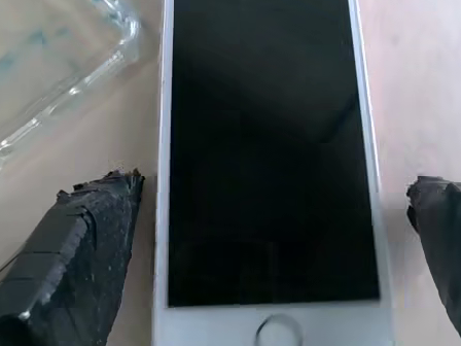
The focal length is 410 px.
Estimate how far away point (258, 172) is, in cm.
9.6
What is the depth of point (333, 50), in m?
0.107
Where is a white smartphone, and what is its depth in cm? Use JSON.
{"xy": [273, 287], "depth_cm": 8.8}
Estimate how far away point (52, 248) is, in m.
0.063
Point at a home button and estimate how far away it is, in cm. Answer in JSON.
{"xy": [279, 337], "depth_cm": 8.5}
